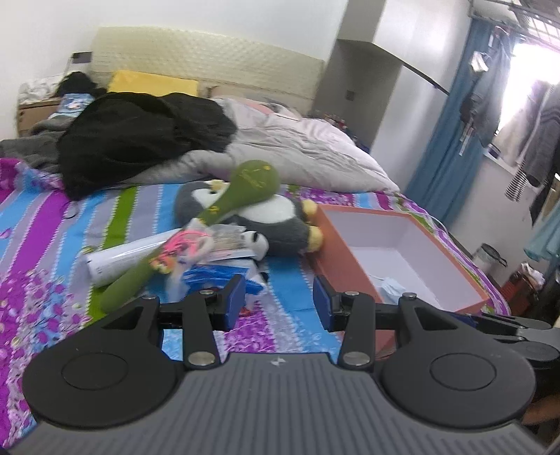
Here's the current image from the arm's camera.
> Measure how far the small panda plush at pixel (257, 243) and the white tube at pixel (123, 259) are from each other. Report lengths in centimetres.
23.7
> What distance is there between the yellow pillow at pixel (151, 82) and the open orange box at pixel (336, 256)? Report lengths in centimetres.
165.7
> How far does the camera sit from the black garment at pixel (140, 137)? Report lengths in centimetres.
55.9
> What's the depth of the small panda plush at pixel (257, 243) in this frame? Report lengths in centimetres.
45.5
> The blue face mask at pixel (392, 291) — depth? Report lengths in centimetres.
53.4
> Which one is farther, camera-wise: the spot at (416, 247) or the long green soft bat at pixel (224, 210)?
spot at (416, 247)
